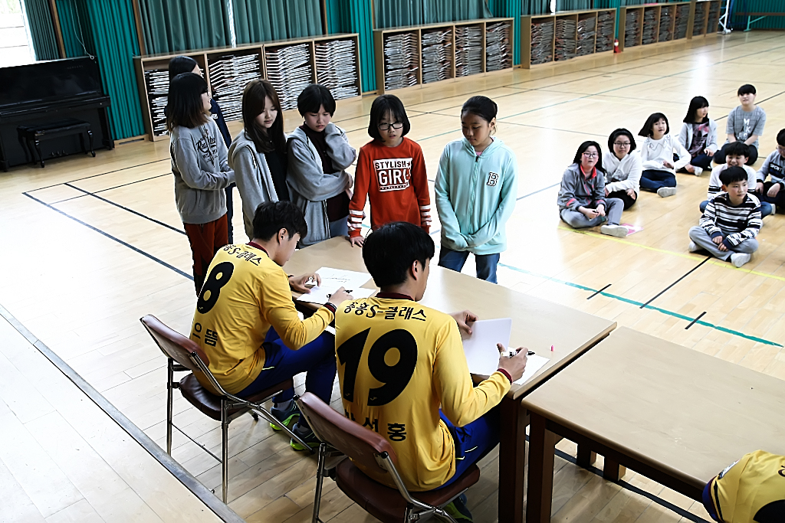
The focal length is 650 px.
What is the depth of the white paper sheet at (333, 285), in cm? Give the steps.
Opposite edges: (298, 299), (371, 276)
Actual span ≈ 31.6 cm
Span in the image = √((371 - 298)² + (299 - 276)²) = 77 px
Depth = focal length · actual span / span in the image = 650 · 31.6 / 77 = 266.8 cm
